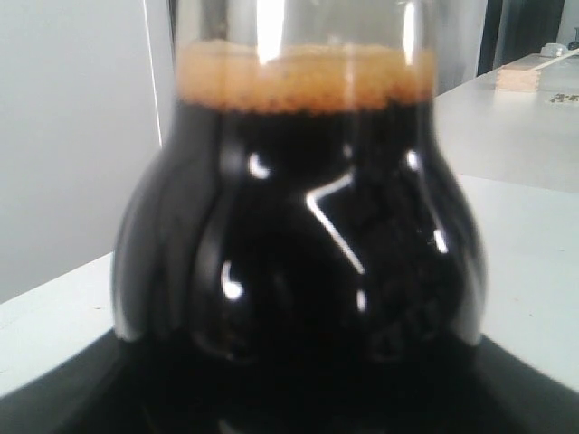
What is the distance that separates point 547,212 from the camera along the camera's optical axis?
465 millimetres

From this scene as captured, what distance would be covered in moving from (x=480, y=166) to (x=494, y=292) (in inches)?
13.56

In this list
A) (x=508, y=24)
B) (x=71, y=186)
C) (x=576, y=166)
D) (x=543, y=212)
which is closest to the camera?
(x=543, y=212)

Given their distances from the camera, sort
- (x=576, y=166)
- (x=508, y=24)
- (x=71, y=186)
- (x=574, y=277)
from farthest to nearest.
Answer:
(x=508, y=24) → (x=71, y=186) → (x=576, y=166) → (x=574, y=277)

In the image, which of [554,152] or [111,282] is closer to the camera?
[111,282]

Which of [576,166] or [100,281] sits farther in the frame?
[576,166]

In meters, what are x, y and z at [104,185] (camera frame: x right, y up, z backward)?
(-0.329, 0.020, -0.802)

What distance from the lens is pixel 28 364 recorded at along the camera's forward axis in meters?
0.270

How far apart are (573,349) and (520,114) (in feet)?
2.638

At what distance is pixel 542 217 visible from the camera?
0.456 metres

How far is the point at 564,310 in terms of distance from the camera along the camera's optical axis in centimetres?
31.4

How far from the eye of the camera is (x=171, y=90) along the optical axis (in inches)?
33.83

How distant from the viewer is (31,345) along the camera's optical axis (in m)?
0.286

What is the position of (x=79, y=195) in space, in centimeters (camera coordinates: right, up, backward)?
(-35.8, 0.2, -77.0)

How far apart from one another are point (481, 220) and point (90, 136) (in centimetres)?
62.2

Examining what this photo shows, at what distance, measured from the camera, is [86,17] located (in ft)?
2.314

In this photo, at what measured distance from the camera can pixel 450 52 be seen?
227.2 centimetres

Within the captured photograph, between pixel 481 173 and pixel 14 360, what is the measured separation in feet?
1.855

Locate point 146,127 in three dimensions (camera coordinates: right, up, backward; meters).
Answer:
(-0.265, 0.130, -0.836)

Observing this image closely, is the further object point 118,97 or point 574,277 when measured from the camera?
point 118,97

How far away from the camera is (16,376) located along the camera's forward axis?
261mm

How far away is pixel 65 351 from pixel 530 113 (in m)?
0.995

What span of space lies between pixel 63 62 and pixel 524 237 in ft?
2.215
